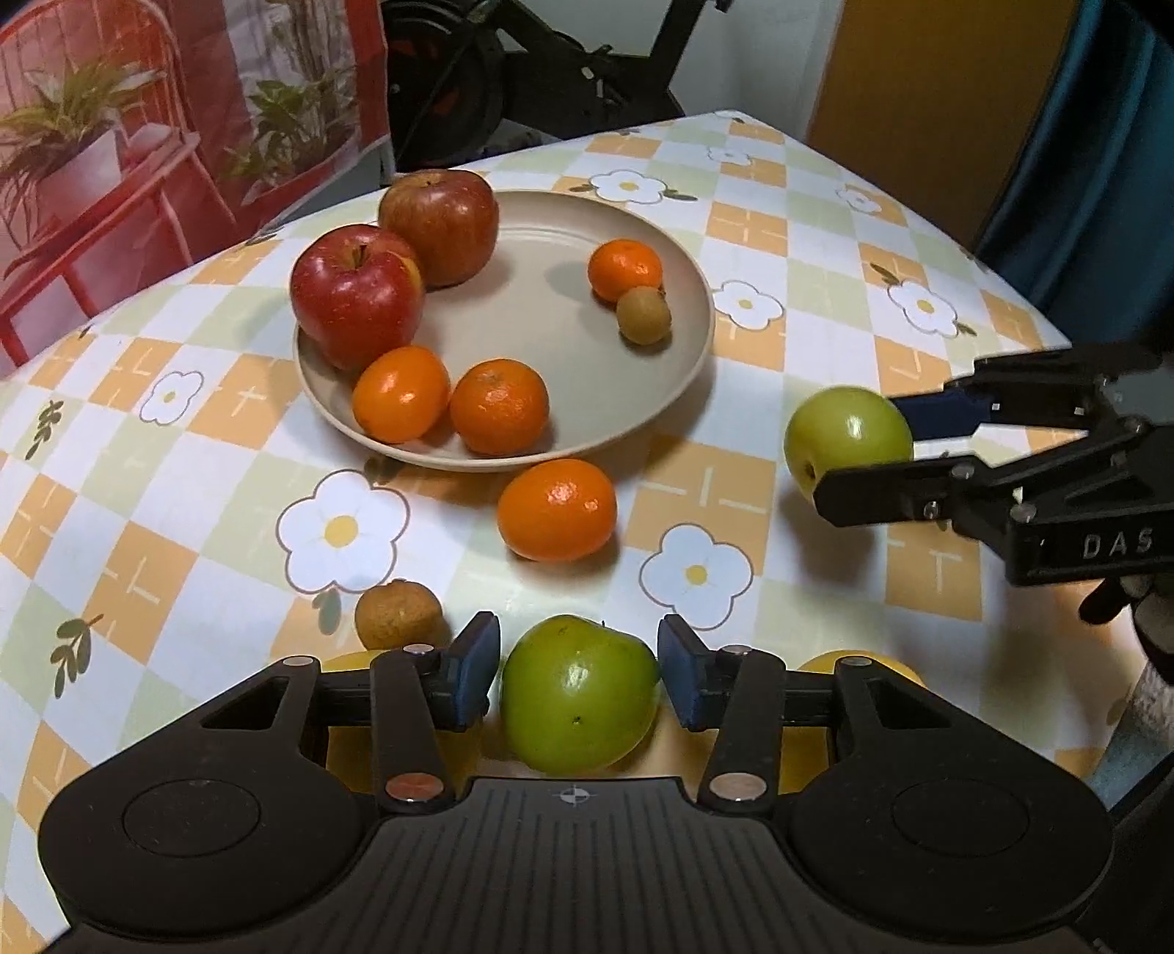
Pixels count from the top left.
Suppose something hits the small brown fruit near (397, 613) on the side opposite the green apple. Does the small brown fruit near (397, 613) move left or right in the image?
right
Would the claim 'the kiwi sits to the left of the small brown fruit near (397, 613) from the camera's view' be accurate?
no
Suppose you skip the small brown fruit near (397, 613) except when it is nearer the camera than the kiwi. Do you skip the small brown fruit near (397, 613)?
no
